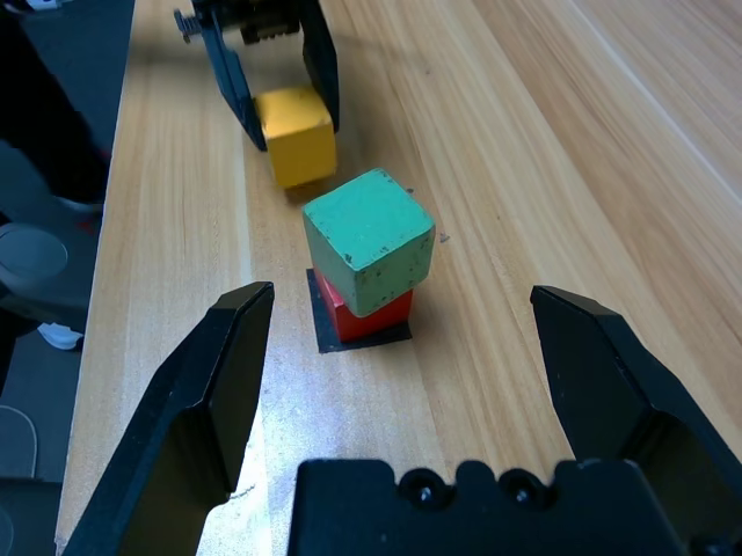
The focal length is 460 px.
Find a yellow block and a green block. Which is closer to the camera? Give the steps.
Yellow block: pixel (295, 116), depth ≈ 26.8 cm
Green block: pixel (369, 232), depth ≈ 18.4 cm
Comparison: 18.4 < 26.8
Closer: green block
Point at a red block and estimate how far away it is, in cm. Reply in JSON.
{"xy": [351, 327], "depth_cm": 23.5}
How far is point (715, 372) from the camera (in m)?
0.22
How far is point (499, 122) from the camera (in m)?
0.34
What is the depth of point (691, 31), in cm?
40.1
